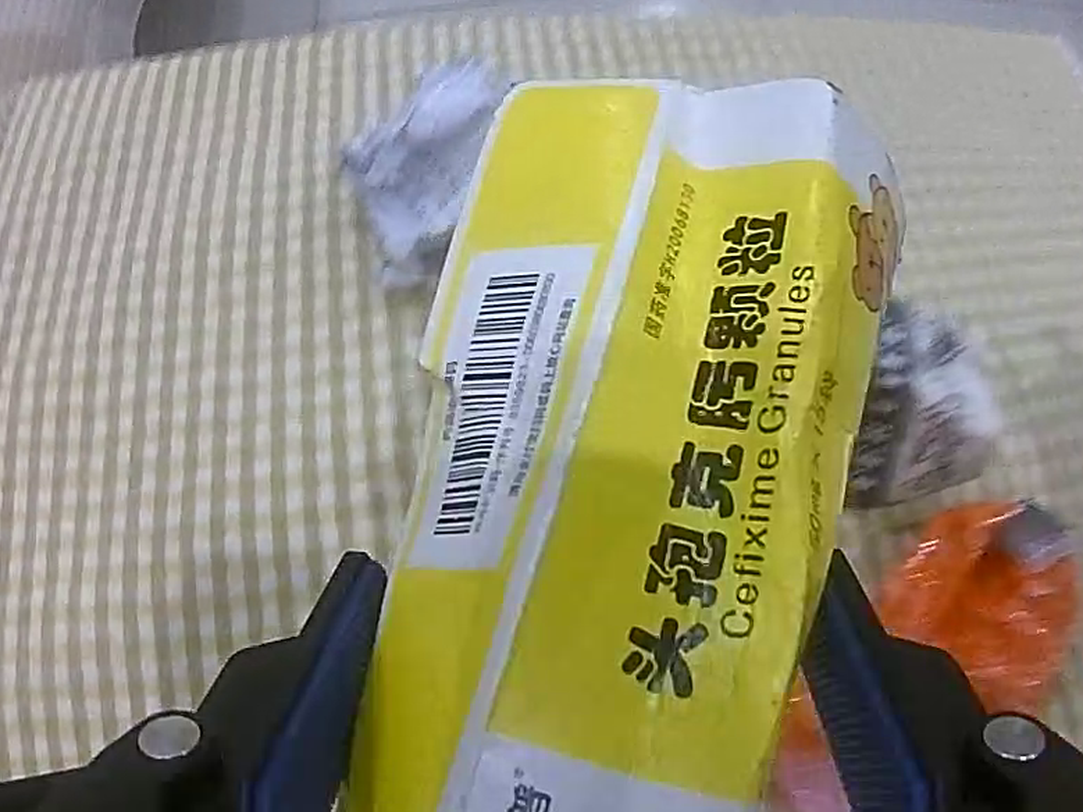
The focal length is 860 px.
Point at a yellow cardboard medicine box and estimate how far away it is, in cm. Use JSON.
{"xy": [649, 337], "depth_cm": 10.3}
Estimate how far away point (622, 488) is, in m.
0.096
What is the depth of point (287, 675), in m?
0.084
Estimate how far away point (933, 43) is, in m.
0.390
